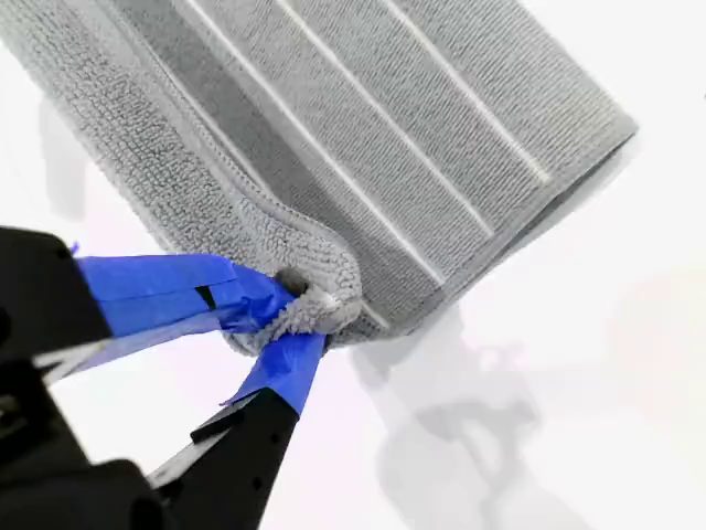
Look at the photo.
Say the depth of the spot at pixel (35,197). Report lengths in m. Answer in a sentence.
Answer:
The spot at pixel (35,197) has a depth from the camera of 0.315 m.
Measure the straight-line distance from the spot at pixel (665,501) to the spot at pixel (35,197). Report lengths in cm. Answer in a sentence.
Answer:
The vector from the spot at pixel (665,501) to the spot at pixel (35,197) has a length of 35.8 cm.
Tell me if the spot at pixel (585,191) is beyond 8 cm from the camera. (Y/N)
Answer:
Y
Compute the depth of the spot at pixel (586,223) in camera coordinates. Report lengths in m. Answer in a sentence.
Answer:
From the lens, the spot at pixel (586,223) is about 0.154 m away.
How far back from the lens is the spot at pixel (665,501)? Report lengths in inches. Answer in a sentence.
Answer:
The range from the camera to the spot at pixel (665,501) is 6.1 in.
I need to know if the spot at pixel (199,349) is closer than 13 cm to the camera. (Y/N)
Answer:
N
